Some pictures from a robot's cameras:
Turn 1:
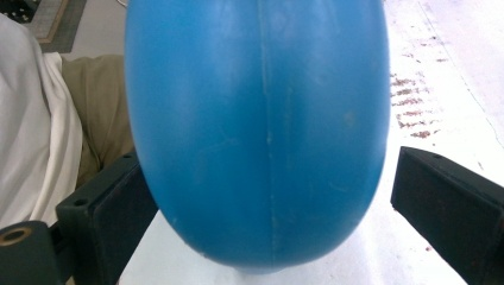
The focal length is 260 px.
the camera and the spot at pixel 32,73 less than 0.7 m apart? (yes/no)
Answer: Yes.
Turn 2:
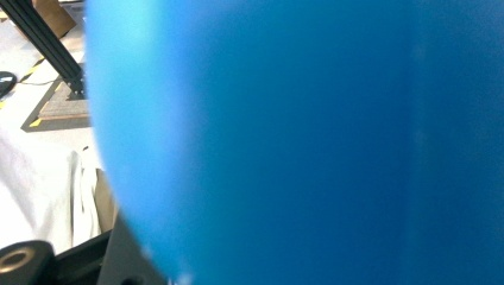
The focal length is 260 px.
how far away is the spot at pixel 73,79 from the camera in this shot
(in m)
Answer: 1.384 m.
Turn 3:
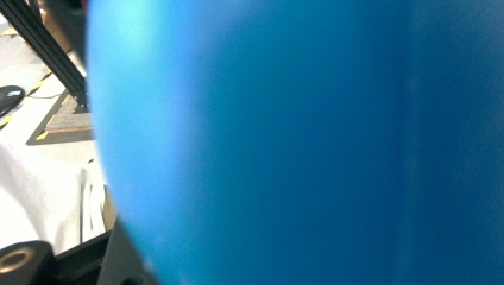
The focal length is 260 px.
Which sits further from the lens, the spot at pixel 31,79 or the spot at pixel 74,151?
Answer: The spot at pixel 31,79.
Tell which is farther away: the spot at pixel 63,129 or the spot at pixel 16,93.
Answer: The spot at pixel 16,93.
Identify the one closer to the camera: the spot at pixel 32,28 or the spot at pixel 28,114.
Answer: The spot at pixel 32,28.
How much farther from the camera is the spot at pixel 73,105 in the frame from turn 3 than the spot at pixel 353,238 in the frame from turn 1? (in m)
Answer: 1.215 m.
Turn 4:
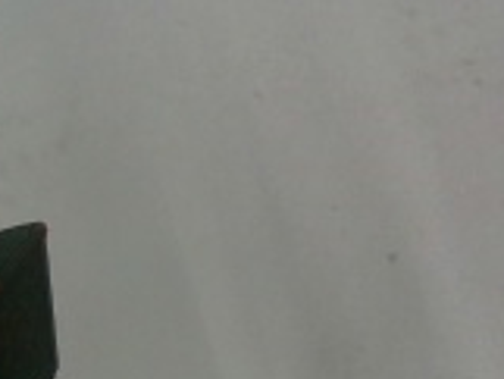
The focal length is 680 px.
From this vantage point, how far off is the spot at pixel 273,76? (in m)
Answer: 0.196 m.
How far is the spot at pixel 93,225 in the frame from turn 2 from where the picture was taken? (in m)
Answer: 0.327 m.
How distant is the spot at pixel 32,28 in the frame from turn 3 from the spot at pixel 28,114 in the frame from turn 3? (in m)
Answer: 0.472 m.
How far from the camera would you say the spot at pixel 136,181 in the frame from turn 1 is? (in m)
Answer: 0.074 m.
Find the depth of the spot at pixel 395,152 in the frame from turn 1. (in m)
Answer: 0.213 m.
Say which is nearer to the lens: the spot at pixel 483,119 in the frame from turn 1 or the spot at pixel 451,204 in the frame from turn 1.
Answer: The spot at pixel 451,204 in the frame from turn 1.
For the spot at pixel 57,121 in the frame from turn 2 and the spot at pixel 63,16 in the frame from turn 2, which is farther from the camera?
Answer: The spot at pixel 63,16 in the frame from turn 2.
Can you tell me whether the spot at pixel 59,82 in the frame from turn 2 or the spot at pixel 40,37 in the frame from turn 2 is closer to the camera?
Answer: The spot at pixel 40,37 in the frame from turn 2.
